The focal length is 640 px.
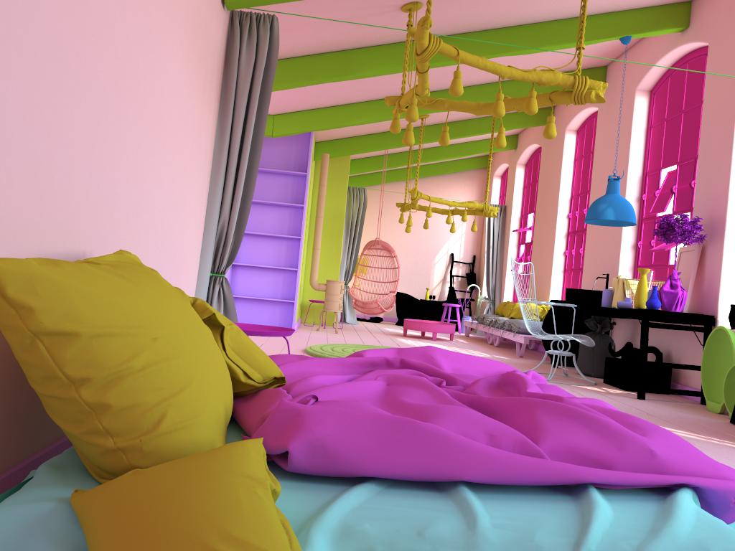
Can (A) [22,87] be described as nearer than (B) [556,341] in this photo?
Yes

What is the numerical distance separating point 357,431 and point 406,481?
0.75 feet

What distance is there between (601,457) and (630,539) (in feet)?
1.21

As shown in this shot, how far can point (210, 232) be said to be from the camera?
15.2 feet

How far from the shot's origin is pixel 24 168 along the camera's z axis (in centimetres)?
187

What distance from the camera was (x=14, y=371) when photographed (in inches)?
76.0

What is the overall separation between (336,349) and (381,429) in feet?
17.3

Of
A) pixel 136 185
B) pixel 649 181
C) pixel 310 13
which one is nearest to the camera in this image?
pixel 136 185

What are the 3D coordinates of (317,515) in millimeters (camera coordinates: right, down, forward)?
(-120, 559, 1528)

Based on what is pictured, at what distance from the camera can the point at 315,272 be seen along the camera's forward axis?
10.1m

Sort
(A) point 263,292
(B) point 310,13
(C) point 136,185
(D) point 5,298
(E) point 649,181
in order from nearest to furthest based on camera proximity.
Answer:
(D) point 5,298 < (C) point 136,185 < (B) point 310,13 < (E) point 649,181 < (A) point 263,292

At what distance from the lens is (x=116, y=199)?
2.69 metres

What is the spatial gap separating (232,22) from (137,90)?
231 centimetres

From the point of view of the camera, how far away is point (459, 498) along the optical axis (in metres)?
1.70

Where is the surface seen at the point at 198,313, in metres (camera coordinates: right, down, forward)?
(-0.60, 0.11, 2.25)

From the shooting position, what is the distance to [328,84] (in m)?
7.55

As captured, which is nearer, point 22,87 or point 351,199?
point 22,87

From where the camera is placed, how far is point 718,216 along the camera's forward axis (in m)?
5.92

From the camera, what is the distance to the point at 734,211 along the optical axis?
19.1 ft

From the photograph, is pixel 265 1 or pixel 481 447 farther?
pixel 265 1

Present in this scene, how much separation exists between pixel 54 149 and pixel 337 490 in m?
1.40

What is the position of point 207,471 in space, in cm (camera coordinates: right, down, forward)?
(-35, 41, 138)

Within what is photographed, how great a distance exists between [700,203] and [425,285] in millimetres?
8928
